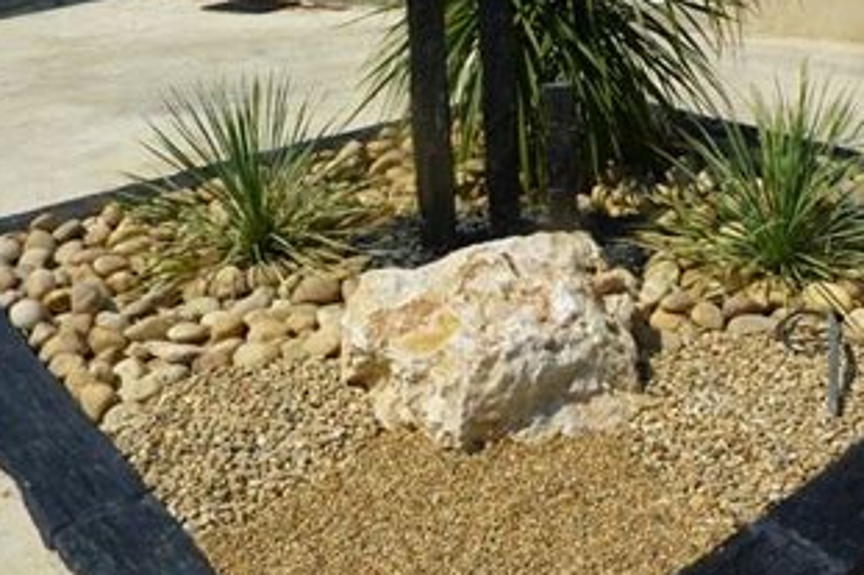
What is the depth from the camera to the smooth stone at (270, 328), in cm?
229.3
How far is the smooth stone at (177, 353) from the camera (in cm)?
223.6
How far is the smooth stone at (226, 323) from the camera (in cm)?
231.7
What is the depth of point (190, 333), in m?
2.303
